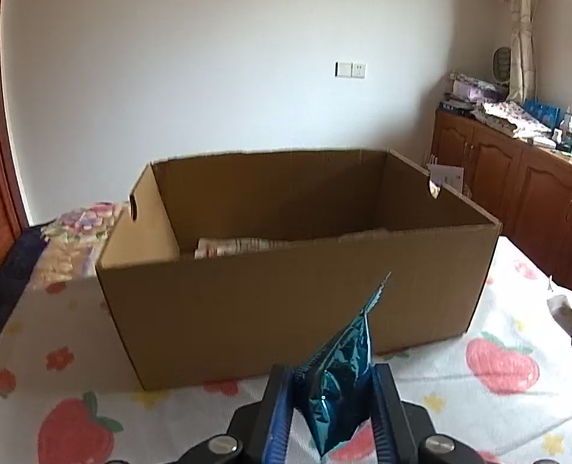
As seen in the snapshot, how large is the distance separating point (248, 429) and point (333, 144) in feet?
6.821

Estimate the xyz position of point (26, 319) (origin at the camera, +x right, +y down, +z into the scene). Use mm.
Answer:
(-307, 87, 339)

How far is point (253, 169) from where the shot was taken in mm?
435

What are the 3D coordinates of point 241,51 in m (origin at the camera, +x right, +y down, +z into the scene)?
(-0.251, -0.941, 1.731)

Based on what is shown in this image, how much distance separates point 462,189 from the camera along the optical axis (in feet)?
6.153

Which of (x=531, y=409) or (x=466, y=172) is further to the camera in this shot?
(x=466, y=172)

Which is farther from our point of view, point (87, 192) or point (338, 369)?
point (87, 192)

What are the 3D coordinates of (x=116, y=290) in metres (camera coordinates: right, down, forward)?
(-0.109, 0.034, 0.214)

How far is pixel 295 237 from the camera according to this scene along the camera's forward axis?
48.3 cm

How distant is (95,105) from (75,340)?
1775 mm

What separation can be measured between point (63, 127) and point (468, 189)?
2264mm

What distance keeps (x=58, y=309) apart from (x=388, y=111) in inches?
80.17

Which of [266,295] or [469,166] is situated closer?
[266,295]

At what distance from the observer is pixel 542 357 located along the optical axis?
27.7 cm

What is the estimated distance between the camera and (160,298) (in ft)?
0.732

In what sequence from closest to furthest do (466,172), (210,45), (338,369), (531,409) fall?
(338,369) < (531,409) < (210,45) < (466,172)

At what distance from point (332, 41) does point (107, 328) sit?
1.882m

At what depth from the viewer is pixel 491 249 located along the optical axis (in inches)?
10.48

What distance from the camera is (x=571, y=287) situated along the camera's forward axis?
1.170m

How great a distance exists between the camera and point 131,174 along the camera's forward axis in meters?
1.909

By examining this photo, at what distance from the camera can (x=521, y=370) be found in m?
0.265

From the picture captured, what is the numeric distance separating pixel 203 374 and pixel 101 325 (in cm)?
14.6

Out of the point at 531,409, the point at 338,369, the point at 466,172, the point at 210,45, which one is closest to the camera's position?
the point at 338,369
